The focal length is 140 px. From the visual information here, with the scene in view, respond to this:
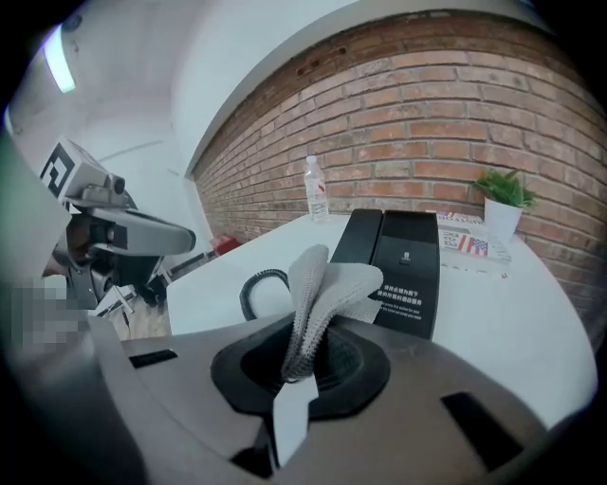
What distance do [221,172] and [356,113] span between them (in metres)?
1.232

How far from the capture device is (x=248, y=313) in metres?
0.178

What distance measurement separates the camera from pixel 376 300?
121mm

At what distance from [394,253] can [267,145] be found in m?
0.794

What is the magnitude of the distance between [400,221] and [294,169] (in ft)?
1.906

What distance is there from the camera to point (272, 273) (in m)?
0.260

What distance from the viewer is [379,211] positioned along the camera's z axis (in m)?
0.192

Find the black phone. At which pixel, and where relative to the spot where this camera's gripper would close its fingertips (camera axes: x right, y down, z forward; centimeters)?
[406,259], offset (11.5, -3.5, 2.7)

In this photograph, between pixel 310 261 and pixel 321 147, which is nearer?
pixel 310 261

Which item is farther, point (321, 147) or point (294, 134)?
point (294, 134)

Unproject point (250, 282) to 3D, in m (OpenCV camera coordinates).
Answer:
(-0.096, 0.073, 0.242)

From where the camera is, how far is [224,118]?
0.715m

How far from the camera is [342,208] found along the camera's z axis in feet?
1.821

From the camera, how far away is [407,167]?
35.0 centimetres

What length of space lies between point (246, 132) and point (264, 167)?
0.930 ft

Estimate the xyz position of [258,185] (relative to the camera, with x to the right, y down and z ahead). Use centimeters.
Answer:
(-29.2, -36.1, 85.1)

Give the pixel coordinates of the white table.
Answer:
(530,326)

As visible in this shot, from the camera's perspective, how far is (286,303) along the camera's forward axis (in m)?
0.200

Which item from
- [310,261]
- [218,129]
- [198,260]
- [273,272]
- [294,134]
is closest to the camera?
[310,261]

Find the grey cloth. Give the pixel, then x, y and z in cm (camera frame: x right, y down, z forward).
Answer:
[326, 281], at (1.7, 3.1, 10.8)
